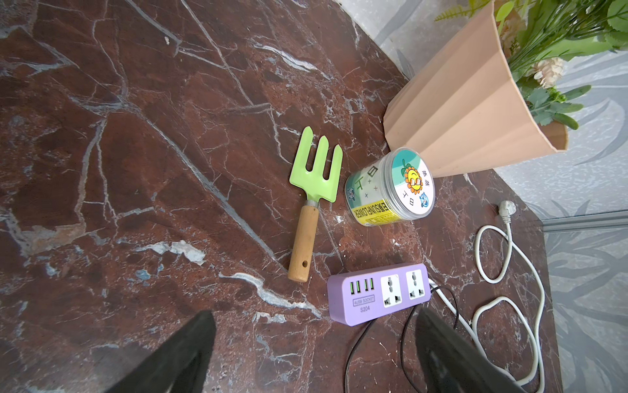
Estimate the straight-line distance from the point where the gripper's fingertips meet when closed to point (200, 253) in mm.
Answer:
160

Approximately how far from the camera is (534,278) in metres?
0.591

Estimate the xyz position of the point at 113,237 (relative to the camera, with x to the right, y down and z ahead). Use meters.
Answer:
(-0.166, 0.033, 0.184)

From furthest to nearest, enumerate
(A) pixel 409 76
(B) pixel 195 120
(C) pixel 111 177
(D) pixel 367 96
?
(A) pixel 409 76 → (D) pixel 367 96 → (B) pixel 195 120 → (C) pixel 111 177

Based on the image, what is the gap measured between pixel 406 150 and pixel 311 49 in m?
0.217

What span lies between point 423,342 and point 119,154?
26.0 centimetres

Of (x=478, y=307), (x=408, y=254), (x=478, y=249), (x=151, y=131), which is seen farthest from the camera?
(x=478, y=249)

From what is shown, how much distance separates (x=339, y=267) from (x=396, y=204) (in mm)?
107

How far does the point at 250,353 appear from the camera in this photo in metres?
0.216

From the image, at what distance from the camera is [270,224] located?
0.835 ft

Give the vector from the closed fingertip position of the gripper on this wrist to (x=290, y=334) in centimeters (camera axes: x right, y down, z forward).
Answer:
(-2.4, 9.0, 14.4)

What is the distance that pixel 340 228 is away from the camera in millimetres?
303

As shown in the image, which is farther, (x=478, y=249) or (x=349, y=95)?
(x=478, y=249)

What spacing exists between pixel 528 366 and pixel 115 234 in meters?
0.759

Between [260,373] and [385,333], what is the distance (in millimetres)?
176

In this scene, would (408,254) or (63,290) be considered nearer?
(63,290)

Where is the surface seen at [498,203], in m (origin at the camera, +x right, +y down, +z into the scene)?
(0.492, 0.020, 0.580)

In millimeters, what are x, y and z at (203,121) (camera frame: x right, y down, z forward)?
(-120, -76, 242)

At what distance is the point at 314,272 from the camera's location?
0.880ft

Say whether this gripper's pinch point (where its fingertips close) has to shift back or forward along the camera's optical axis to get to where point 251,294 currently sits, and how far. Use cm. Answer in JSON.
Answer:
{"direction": "forward", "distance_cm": 13.3}

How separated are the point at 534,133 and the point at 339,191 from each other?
0.225 metres

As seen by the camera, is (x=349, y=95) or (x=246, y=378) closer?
(x=246, y=378)

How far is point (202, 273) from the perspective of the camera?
0.211m

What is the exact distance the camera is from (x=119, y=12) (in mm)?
223

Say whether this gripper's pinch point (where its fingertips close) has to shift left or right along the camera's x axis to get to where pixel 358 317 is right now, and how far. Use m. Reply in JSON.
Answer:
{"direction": "right", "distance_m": 0.052}

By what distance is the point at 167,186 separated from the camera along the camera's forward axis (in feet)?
0.695

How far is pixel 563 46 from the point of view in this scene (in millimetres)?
245
